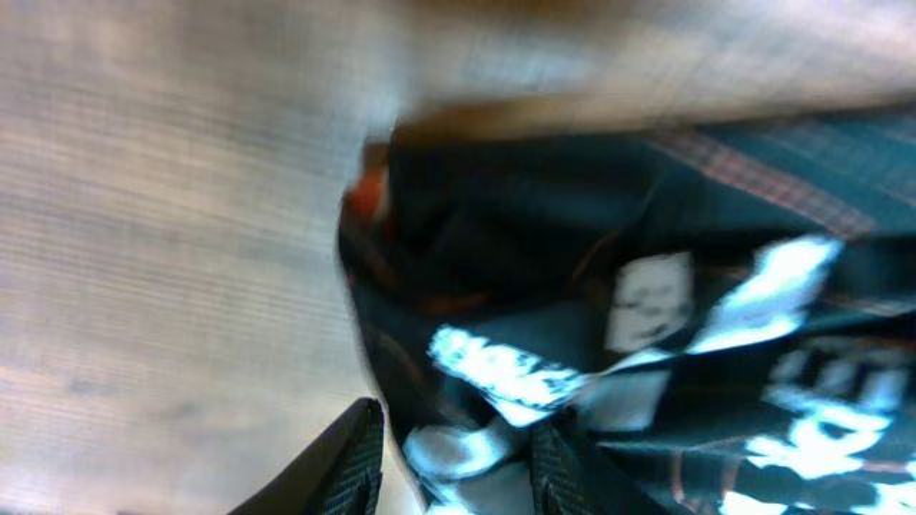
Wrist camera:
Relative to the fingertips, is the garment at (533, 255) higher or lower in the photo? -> higher
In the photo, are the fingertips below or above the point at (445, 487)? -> above
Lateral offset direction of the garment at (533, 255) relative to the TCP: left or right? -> right
